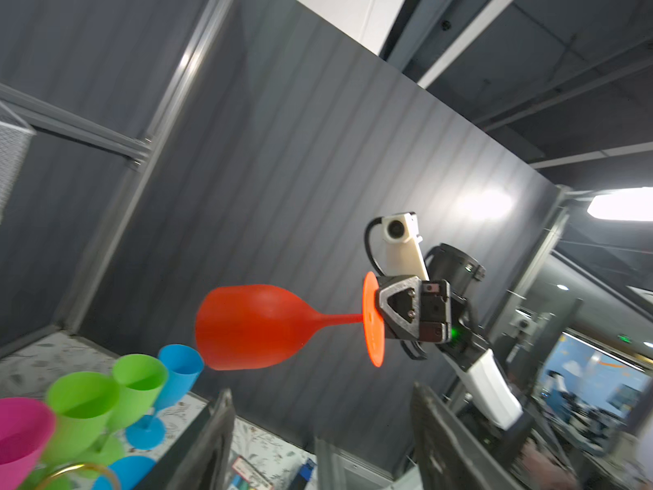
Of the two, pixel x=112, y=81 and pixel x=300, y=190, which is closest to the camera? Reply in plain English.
Pixel x=112, y=81 is the nearer one.
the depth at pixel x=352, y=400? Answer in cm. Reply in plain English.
I'd estimate 79.5 cm.
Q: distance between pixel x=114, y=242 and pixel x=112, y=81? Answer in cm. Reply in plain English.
36.4 cm or so.
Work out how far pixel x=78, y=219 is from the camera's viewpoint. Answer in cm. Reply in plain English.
Maybe 59.1 cm.
